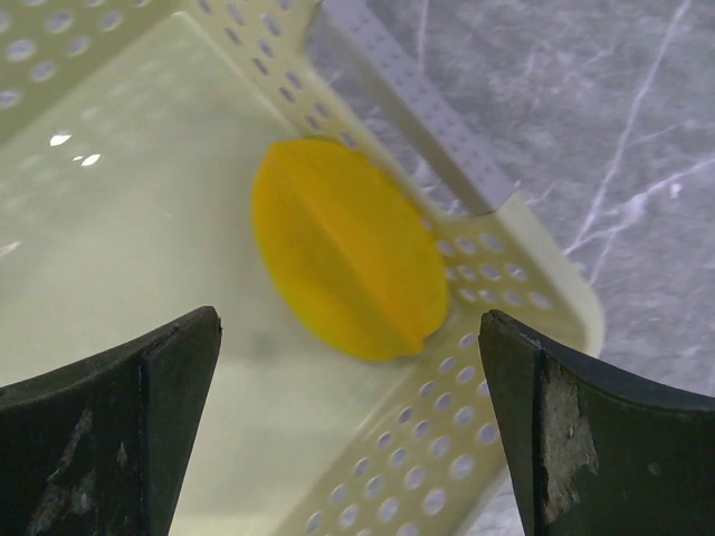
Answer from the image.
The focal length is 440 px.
> How far back from the lens is the surface at (x=83, y=122)?
[a] 6.7 in
[b] 3.3 in
[c] 13.9 in
[a] 6.7 in
> Compare the depth of the surface at (x=556, y=102) and the surface at (x=196, y=63); which is closer to the camera?
[a] the surface at (x=196, y=63)
[b] the surface at (x=556, y=102)
[a] the surface at (x=196, y=63)
> Checking: how far is the surface at (x=556, y=102) from the surface at (x=20, y=456)?
[a] 1.1 in
[b] 2.3 in
[c] 4.9 in
[d] 10.4 in
[d] 10.4 in
